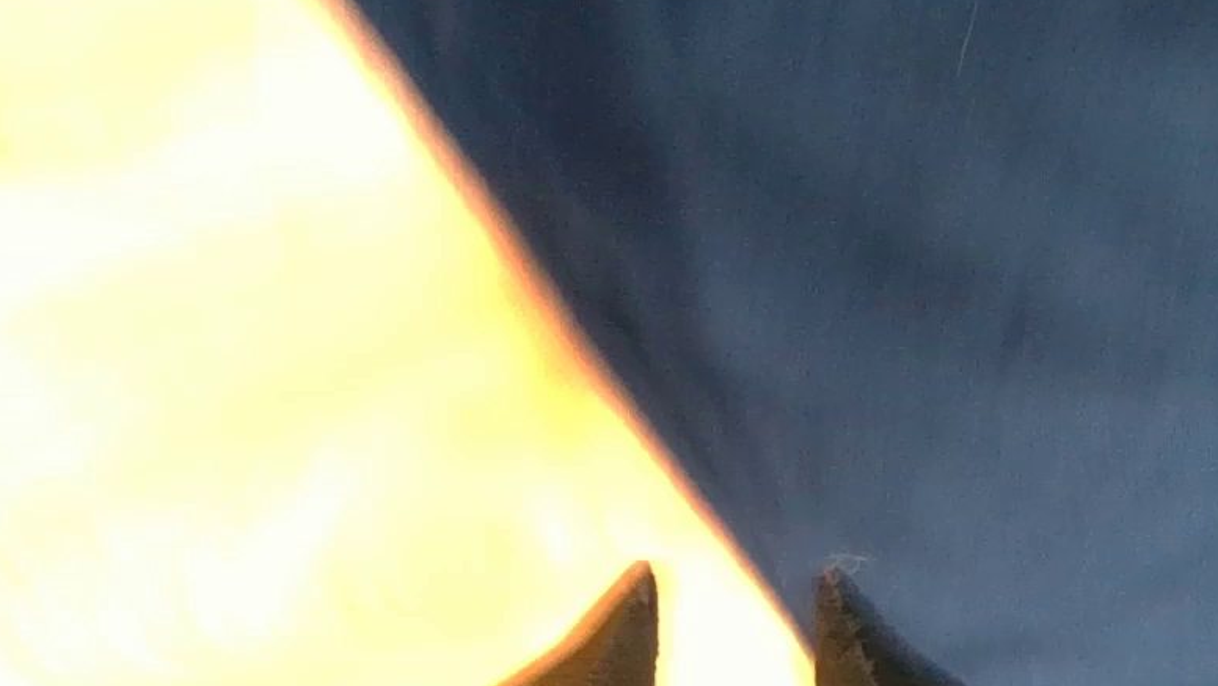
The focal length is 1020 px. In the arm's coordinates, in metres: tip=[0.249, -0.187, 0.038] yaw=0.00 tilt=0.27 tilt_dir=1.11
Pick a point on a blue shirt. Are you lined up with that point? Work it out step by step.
Blue shirt: at (1182, 258)
Spot straight below the gripper: (712, 461)
Error right in the picture: about 0.074 m
Error up in the picture: about 0.035 m
Picture right, in the arm's axes = (cos(yaw), sin(yaw)) = (cos(0.00), sin(0.00)) = (1.000, 0.000)
Picture up, in the arm's axes = (-sin(yaw), cos(yaw)) = (0.000, 1.000)
Move = error right * picture right + error up * picture up = 0.074 * (1.000, 0.000) + 0.035 * (0.000, 1.000) = (0.074, 0.035) m
Goal = tip + move = (0.249, -0.187) + (0.074, 0.035) = (0.323, -0.152) m
Length of the move = sqrt(0.074^2 + 0.035^2) = 0.082 m
Lined up (within 0.02 m)? 0.082 >= 0.02, so no
